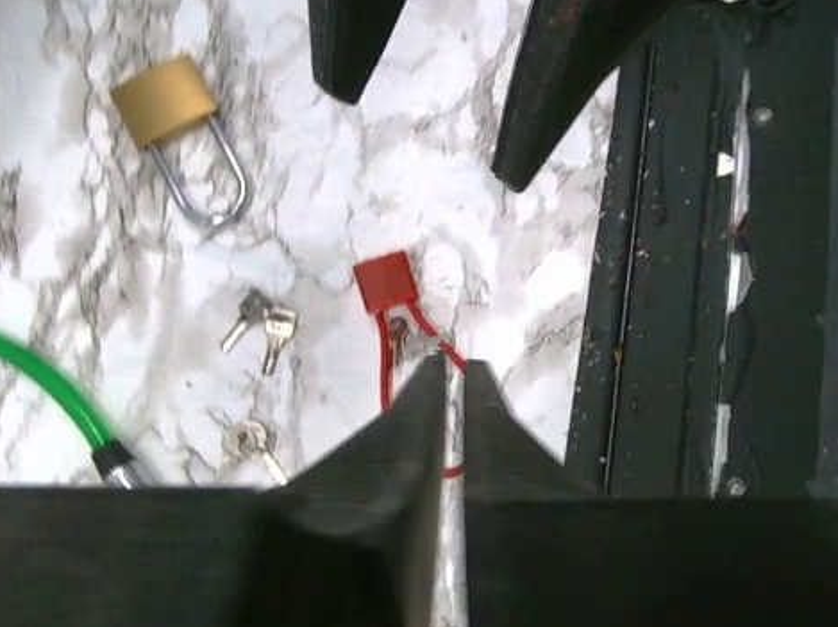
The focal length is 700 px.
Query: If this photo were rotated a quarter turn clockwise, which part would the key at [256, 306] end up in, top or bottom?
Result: top
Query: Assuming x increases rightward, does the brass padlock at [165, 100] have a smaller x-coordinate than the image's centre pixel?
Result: yes
